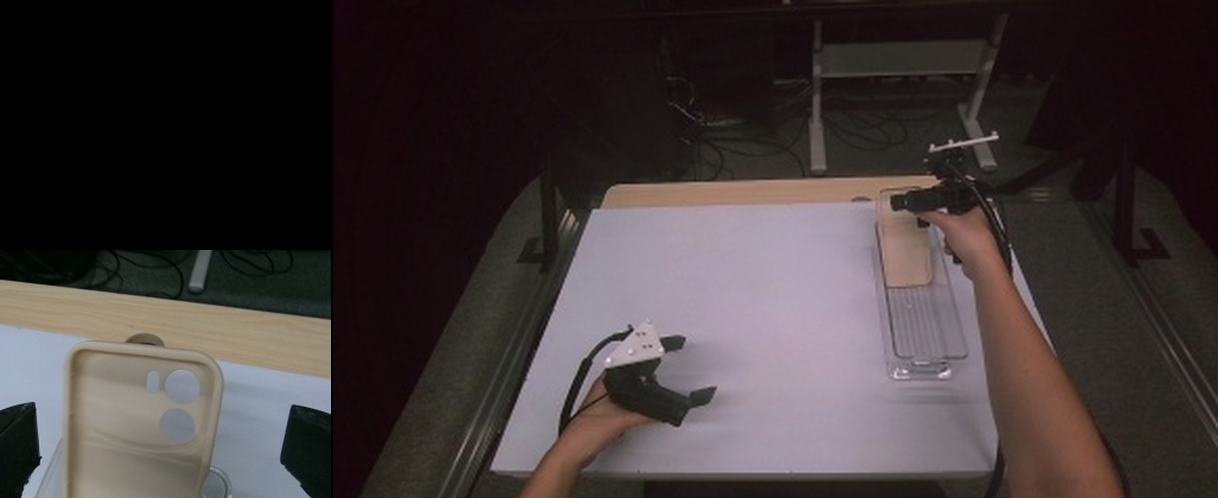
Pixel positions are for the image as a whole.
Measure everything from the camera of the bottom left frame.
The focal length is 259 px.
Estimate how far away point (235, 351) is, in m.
0.253
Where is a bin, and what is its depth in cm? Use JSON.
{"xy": [219, 494], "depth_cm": 19.6}
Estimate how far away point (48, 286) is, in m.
0.342
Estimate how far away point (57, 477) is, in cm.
22.0
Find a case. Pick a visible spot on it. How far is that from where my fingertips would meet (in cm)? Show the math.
Where the fingertips would meet: at (153, 407), depth: about 11.2 cm
Case: at (138, 446), depth: about 14.5 cm
Forward = object depth - fingertip depth = 14.5 - 11.2 = 3.3 cm
Right of the fingertips: about -0.6 cm
Down from the fingertips: about 2.4 cm
Distance = sqrt(forward^2 + right^2 + down^2) = sqrt(3.3^2 + (-0.6)^2 + 2.4^2) = 4.1 cm
